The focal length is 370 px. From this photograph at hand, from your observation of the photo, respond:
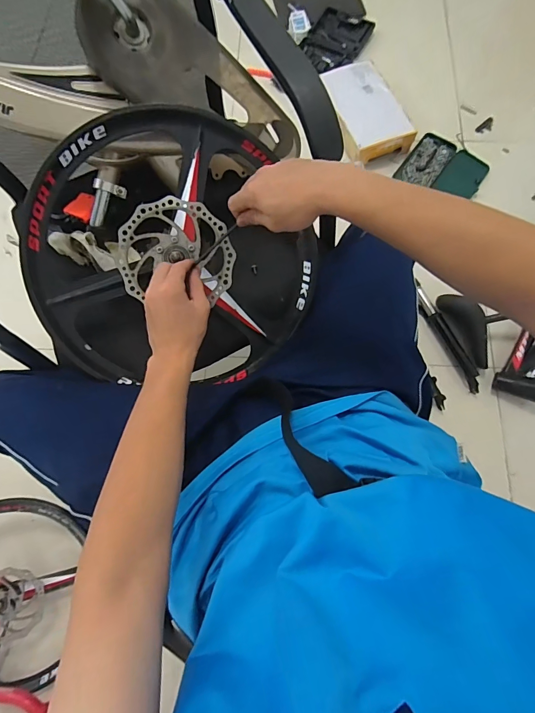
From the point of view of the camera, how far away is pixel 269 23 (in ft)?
1.588

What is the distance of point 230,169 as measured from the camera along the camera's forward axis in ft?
2.204

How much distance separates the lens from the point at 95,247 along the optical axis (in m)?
0.534

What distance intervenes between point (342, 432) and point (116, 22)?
61.0cm

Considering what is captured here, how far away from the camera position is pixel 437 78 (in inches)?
50.75

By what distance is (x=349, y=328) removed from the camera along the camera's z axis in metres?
0.557

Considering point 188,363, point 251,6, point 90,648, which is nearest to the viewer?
point 90,648

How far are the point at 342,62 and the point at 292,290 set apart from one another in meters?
1.216

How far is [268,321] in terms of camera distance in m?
0.591

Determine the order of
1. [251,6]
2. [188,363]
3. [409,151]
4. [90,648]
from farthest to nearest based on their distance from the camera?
1. [409,151]
2. [251,6]
3. [188,363]
4. [90,648]

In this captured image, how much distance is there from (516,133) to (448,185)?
0.318 m

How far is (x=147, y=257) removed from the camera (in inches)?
19.05

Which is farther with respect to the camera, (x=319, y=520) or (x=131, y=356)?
(x=131, y=356)

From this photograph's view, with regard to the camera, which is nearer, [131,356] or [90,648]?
[90,648]

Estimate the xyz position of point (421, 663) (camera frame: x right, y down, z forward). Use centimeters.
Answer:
(8.5, 17.0, 20.3)

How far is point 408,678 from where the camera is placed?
20.0 centimetres

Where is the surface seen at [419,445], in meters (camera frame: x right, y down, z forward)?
(0.176, 0.102, 0.423)

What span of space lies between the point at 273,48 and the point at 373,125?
84.8 centimetres

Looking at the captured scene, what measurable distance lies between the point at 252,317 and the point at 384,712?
48.1 cm

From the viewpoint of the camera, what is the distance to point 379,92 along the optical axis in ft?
3.883

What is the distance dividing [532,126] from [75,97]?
4.551 ft

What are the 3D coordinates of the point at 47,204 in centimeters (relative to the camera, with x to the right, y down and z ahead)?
(-30.1, -20.9, 50.2)

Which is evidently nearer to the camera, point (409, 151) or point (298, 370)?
point (298, 370)
